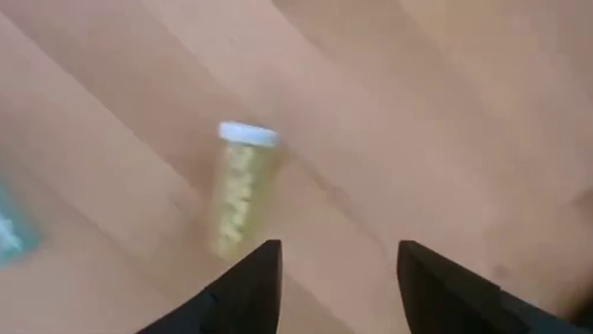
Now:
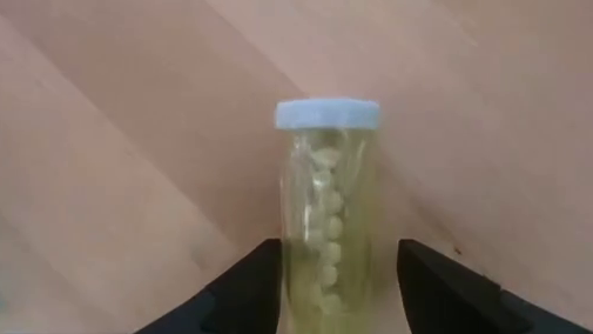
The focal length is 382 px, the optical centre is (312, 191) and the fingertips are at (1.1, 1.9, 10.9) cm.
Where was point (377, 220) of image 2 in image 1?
[273, 185]
